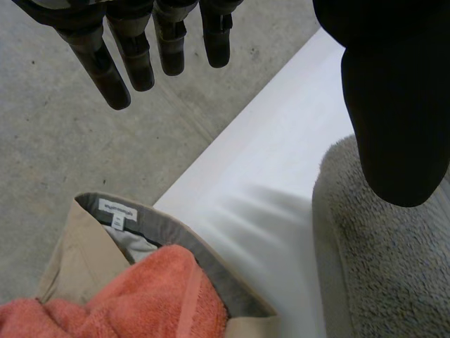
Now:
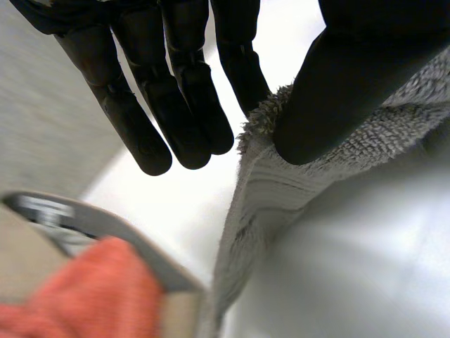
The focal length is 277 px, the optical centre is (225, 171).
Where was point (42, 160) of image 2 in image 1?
[118, 168]
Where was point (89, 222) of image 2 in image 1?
[153, 228]
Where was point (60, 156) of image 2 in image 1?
[134, 165]
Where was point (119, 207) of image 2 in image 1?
[184, 216]
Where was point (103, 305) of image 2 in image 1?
[157, 318]
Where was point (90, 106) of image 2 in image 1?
[164, 118]
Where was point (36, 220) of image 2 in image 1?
[106, 222]
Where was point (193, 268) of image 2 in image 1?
[261, 288]
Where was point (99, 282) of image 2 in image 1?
[156, 290]
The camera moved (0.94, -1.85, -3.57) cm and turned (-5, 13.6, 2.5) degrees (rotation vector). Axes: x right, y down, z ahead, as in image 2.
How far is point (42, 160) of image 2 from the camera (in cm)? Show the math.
In image 1: (118, 168)
Lens distortion: small
Corrected for the turn = (118, 168) rotated by (5, -13.6, -2.5) degrees = (32, 148)
Disparity in y = 148 - 160 = -12 px
Pixels from centre = 148 - 171 = -23 px
Depth = (focal length * move down - pixels from centre * move ahead) / disparity = (277 * (-1.85) - (-23) * (-3.57)) / (-12) = (-512.45 - 82.11) / (-12) = -594.56 / (-12) = 49.5 cm
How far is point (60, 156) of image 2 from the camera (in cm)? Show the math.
In image 1: (134, 165)
Lens distortion: small
Corrected for the turn = (134, 165) rotated by (5, -13.6, -2.5) degrees = (52, 144)
Disparity in y = 144 - 156 = -12 px
Pixels from centre = 144 - 171 = -27 px
Depth = (focal length * move down - pixels from centre * move ahead) / disparity = (277 * (-1.85) - (-27) * (-3.57)) / (-12) = (-512.45 - 96.39) / (-12) = -608.84 / (-12) = 50.7 cm
